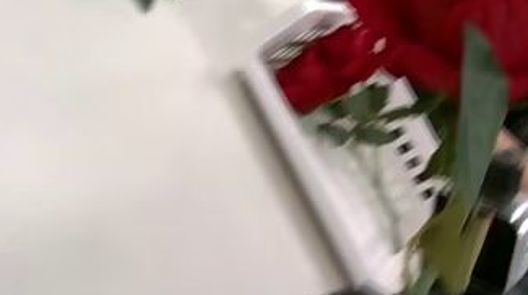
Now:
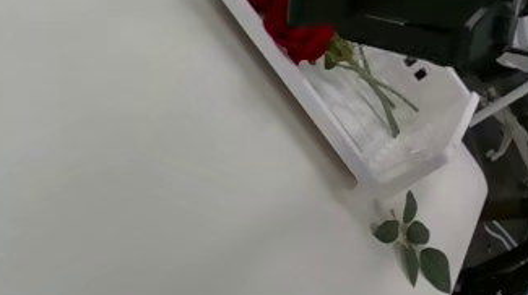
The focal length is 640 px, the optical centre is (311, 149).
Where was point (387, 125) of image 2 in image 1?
[390, 240]
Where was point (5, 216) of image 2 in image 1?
[14, 285]
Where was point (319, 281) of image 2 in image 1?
out of view
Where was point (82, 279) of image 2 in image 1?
out of view
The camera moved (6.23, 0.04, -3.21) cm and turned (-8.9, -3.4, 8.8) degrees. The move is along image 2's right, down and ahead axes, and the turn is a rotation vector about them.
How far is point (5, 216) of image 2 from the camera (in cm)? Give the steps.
In image 1: (14, 285)
Lens distortion: small
Without the rotation = (14, 285) rotated by (8.9, 3.4, -8.8) degrees = (81, 221)
Parallax in x = 81 - 5 = 76 px
Pixels from centre = 81 - 311 = -230 px
Depth = (focal length * move right - pixels from centre * move ahead) / parallax = (640 * 6.23 - (-230) * (-3.21)) / 76 = (3987.2 - 738.3) / 76 = 3248.9 / 76 = 42.7 cm
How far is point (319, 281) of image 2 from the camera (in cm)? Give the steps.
In image 1: out of view, so can't triangulate
Estimated depth: about 64.0 cm
